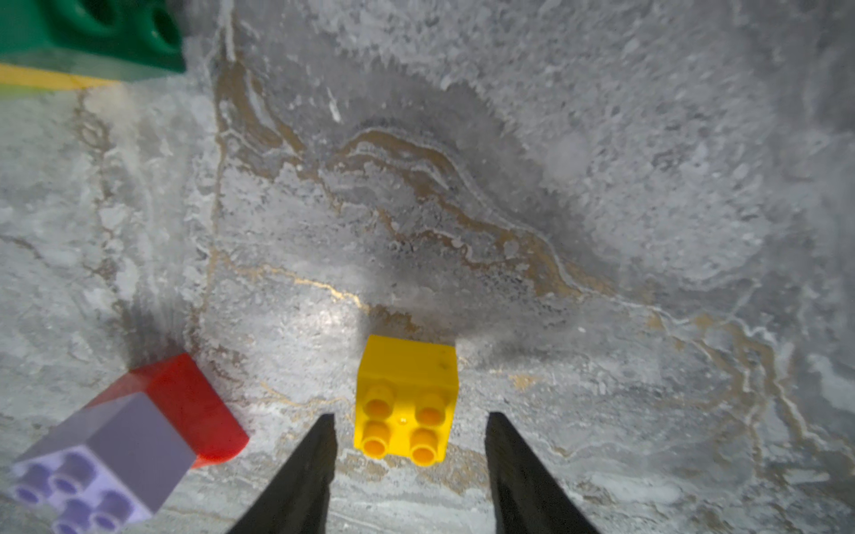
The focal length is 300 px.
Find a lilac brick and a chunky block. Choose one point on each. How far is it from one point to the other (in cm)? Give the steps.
Lilac brick: at (111, 460), depth ≈ 9.0 cm
Chunky block: at (408, 384), depth ≈ 9.2 cm
Offset across the image ≈ 9.2 cm
Depth offset = 9.2 - 9.0 = 0.2 cm
Total distance = √(offset across the image² + depth offset²) = √(9.2² + 0.2²) = 9.2 cm
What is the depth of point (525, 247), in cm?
9.5
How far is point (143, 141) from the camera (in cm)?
9.1
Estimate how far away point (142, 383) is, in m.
0.107
